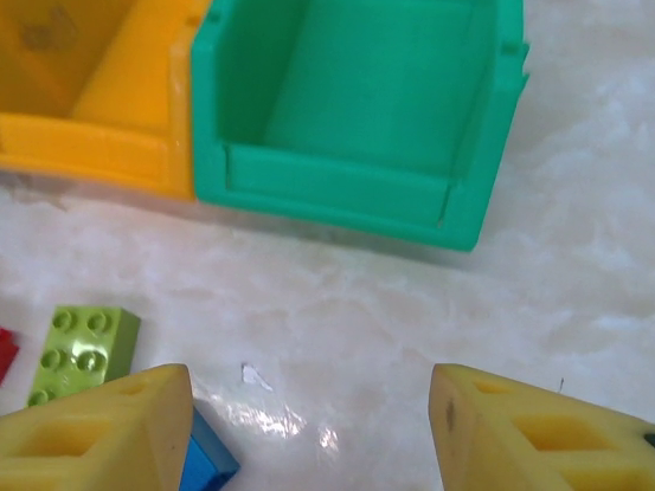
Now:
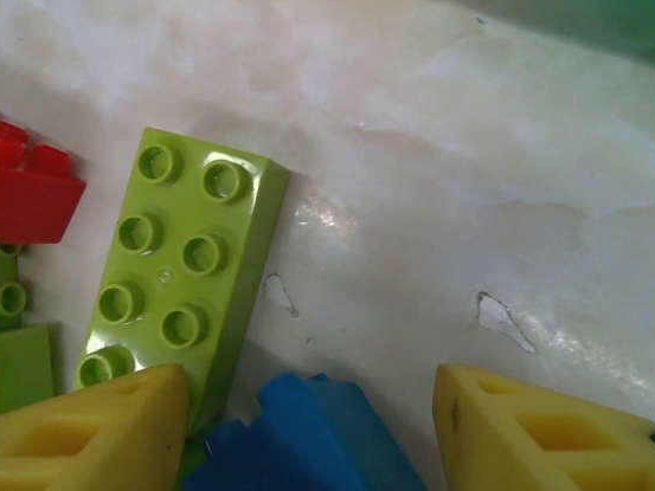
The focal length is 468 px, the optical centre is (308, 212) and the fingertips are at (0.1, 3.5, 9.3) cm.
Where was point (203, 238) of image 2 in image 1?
[87, 352]
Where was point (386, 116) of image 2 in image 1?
[188, 281]
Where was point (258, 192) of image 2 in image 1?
[117, 325]
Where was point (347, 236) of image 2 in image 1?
[172, 347]
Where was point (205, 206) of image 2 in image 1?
[88, 337]
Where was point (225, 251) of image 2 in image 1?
[99, 357]
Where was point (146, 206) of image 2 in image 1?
[55, 345]
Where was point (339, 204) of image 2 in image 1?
[166, 330]
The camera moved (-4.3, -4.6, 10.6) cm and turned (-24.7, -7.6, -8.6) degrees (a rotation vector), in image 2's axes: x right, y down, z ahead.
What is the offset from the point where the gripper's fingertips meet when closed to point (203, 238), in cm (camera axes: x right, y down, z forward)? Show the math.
Same point in image 1: (87, 352)
Lens distortion: small
With the camera's turn undone = (87, 352) rotated by (24.7, 7.6, 8.6) degrees = (160, 117)
Disparity in y = 117 − 238 = -121 px
Pixels from centre = 117 − 212 = -95 px
Depth = (focal length × move down − pixels from centre × move ahead) ÷ disparity = (468 × (-4.6) − (-95) × 10.6) ÷ (-121) = (-2152.8 − (-1007)) ÷ (-121) = -1145.8 ÷ (-121) = 9.5 cm
Right of the camera = (x − centre x) × depth ÷ focal length = (203 − 308) × 9.5 ÷ 468 = -2.1 cm
Down from the camera = (y − centre y) × depth ÷ focal length = (238 − 212) × 9.5 ÷ 468 = 0.5 cm
Offset = (right, down, depth) − fingertips = (-2.1, 0.5, 9.5) − (0.1, 3.5, 9.3) = (-2.2, -3.0, 0.2) cm
If I closed now, would that point be between the fingertips? no
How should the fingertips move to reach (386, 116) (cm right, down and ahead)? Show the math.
Same point in image 1: (188, 281)
Lens distortion: small
With the camera's turn undone = (188, 281) rotated by (24.7, 7.6, 8.6) degrees = (256, 62)
Disparity in x = 256 − 386 = -130 px
Pixels from centre = 256 − 308 = -52 px
Depth = (focal length × move right − pixels from centre × move ahead) ÷ disparity = (468 × (-4.3) − (-52) × 10.6) ÷ (-130) = (-2012.4 − (-551.2)) ÷ (-130) = -1461.2 ÷ (-130) = 11.2 cm
Right of the camera = (x − centre x) × depth ÷ focal length = (386 − 308) × 11.2 ÷ 468 = 1.9 cm
Down from the camera = (y − centre y) × depth ÷ focal length = (116 − 212) × 11.2 ÷ 468 = -2.3 cm
Offset = (right, down, depth) − fingertips = (1.9, -2.3, 11.2) − (0.1, 3.5, 9.3) = (1.8, -5.8, 1.9) cm
If I closed now, would that point be between the fingertips? no
